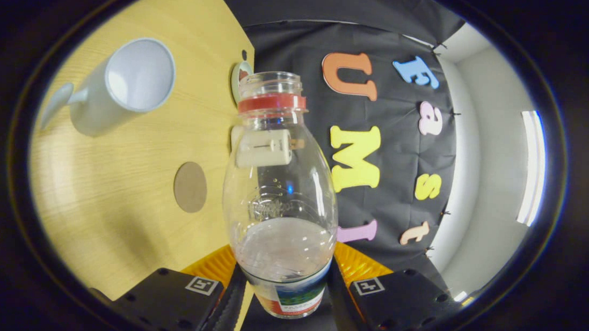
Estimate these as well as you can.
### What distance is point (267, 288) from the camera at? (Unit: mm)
85 mm

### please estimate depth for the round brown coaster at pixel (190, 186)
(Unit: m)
0.290 m

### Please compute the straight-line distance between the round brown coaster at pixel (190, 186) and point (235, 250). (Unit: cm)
26.0 cm

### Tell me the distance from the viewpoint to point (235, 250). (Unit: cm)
8.7 cm

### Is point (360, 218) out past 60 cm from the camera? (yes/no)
Yes

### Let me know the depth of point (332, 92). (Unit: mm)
792 mm

